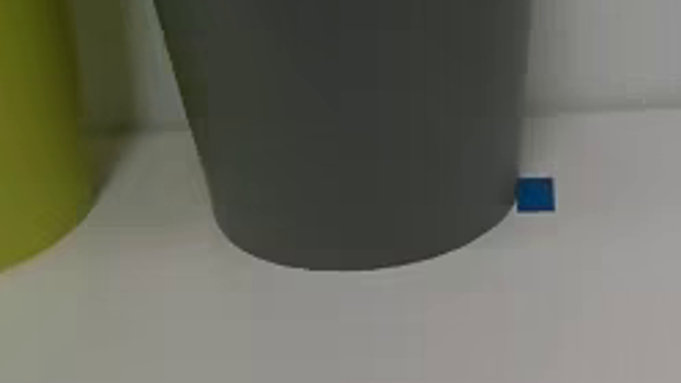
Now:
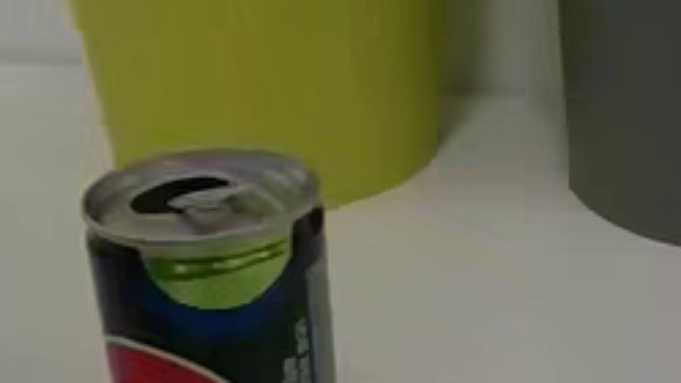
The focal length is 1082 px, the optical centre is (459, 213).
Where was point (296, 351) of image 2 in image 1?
out of view
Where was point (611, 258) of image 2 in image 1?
[244, 289]
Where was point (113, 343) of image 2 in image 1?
out of view
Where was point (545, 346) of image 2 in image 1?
out of view
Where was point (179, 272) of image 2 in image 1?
out of view
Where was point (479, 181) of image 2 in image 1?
[133, 226]
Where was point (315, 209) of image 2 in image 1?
out of view
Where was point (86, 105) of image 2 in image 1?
out of view
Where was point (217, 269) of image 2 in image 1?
out of view
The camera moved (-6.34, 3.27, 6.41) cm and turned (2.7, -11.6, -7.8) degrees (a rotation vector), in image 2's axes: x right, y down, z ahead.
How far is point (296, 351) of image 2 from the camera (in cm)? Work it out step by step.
In image 1: out of view, so can't triangulate
Depth: about 23.8 cm
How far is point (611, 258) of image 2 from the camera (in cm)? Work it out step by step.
In image 1: (244, 289)
Lens distortion: small
Without the rotation = (244, 289) rotated by (-2.7, 11.6, 7.8) degrees = (453, 324)
Disparity in x = 453 - 611 = -158 px
Pixels from centre = 453 - 459 = -6 px
Depth = (focal length * move right - pixels from centre * move ahead) / disparity = (1082 * (-6.34) - (-6) * 6.41) / (-158) = (-6859.88 - (-38.46)) / (-158) = -6821.42 / (-158) = 43.2 cm
